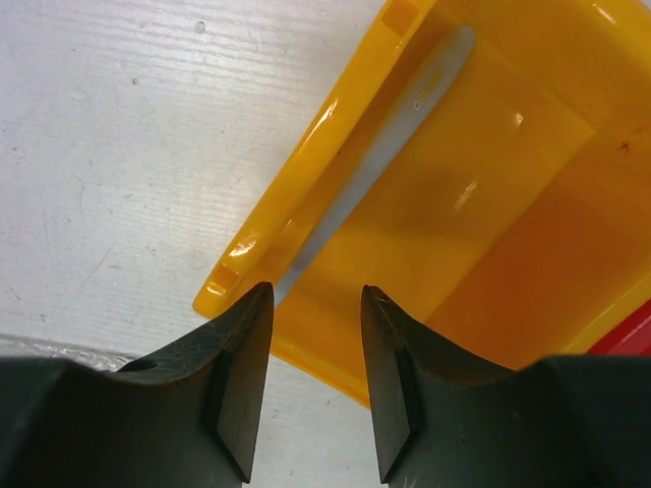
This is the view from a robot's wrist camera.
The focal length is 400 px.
### What is the distance between the camera and the point at (205, 148), in cm? Return JSON.
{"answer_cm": 19}

### Can you tell how far the point at (412, 339) is from the camera, in cm? Return JSON.
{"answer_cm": 9}

### Okay, how far behind the point at (619, 98) does the point at (209, 242) sit, in cm? Return JSON.
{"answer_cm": 8}

